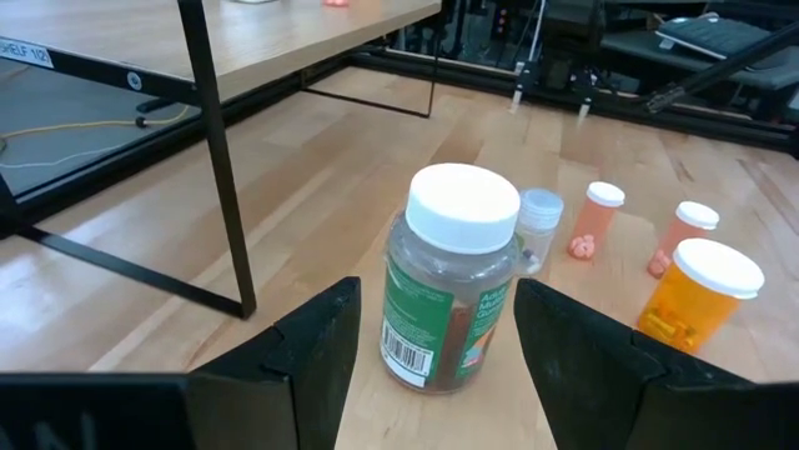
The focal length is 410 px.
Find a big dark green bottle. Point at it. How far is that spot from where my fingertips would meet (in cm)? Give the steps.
Where the fingertips would meet: at (440, 300), depth ≈ 11.0 cm
Big dark green bottle: at (451, 281), depth ≈ 17.7 cm
Ahead = object depth - fingertip depth = 17.7 - 11.0 = 6.7 cm
Right of the fingertips ≈ 1.1 cm
Down from the fingertips ≈ 0.4 cm
Distance = √(ahead² + right² + down²) = √(6.7² + 1.1² + 0.4²) = 6.8 cm
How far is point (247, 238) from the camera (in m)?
0.310
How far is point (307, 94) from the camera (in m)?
0.564
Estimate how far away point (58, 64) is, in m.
0.186
